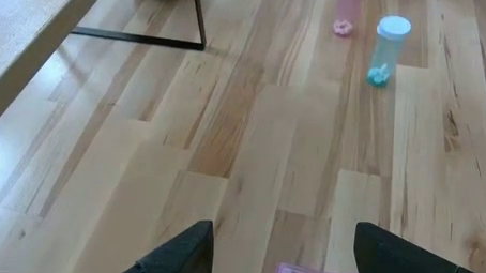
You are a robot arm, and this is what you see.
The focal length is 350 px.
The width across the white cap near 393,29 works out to 1.0 in.
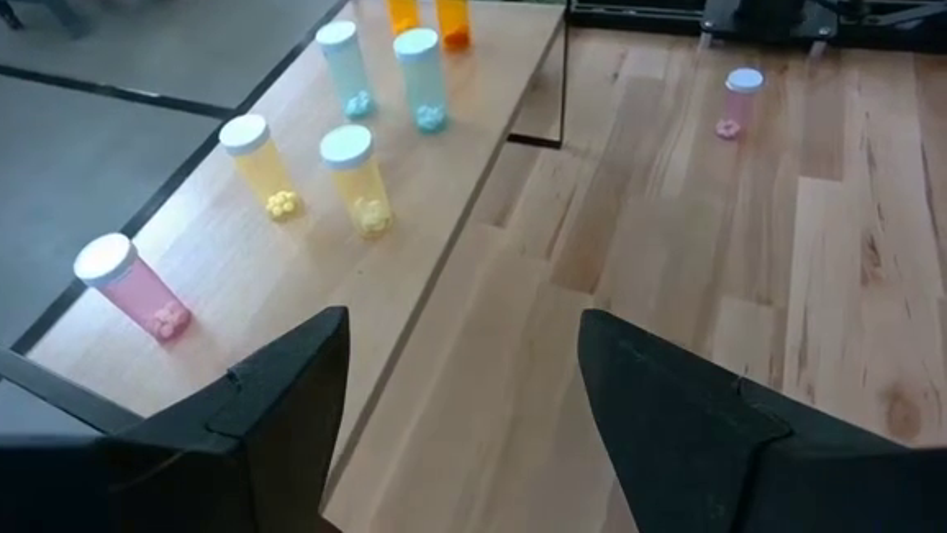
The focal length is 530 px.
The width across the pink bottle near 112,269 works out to 0.9 in.
